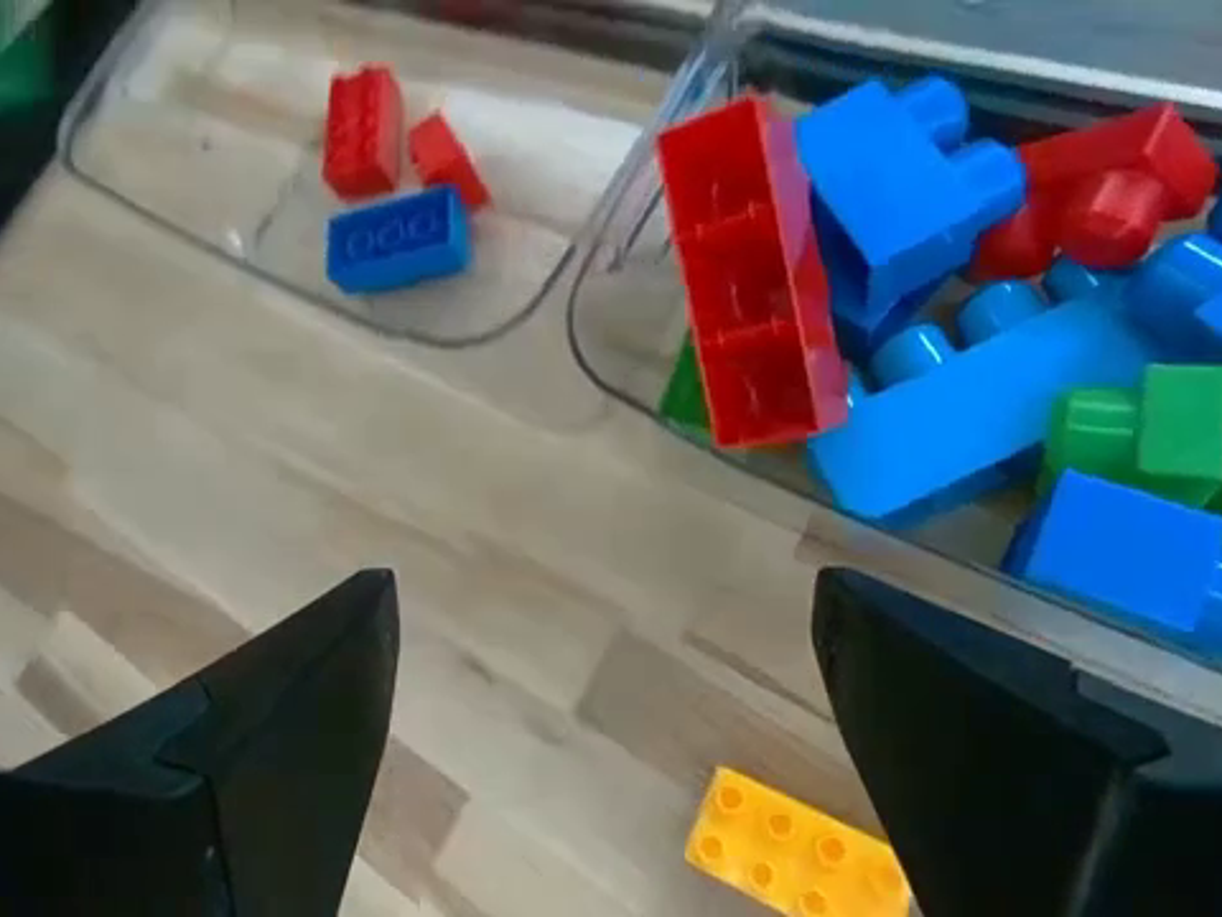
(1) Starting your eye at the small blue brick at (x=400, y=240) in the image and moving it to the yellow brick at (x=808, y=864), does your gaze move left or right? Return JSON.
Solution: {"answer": "right"}
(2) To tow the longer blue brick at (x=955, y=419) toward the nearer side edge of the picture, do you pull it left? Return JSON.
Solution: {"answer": "no"}
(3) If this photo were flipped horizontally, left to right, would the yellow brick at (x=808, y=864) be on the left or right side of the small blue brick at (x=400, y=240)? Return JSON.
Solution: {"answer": "left"}
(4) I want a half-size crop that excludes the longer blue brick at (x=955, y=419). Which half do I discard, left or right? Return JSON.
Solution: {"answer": "right"}
